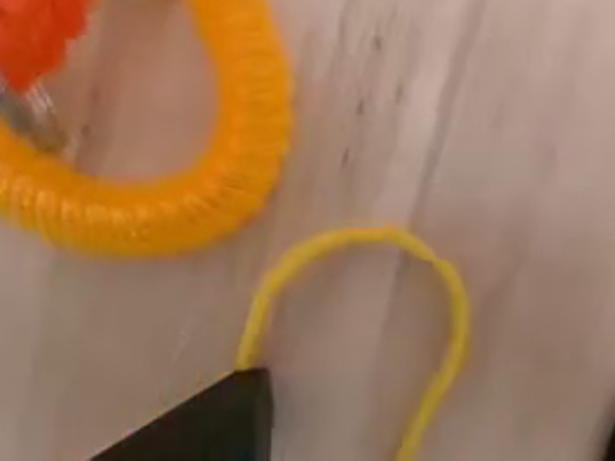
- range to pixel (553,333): 10.8 centimeters.
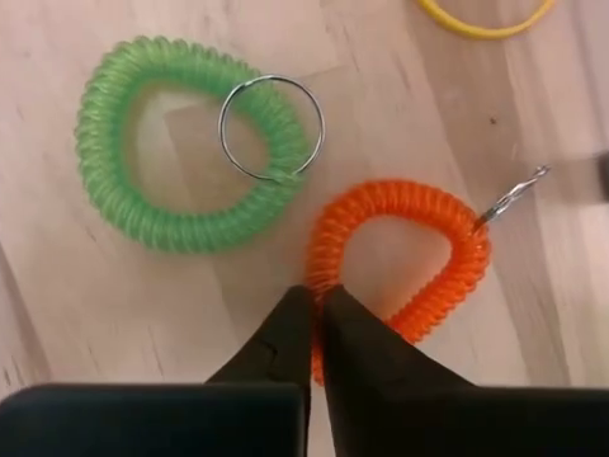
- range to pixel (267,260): 9.8 centimeters.
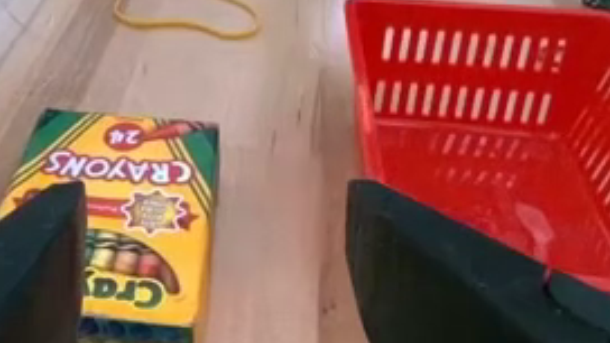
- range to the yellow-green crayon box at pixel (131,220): 24.3 centimeters.
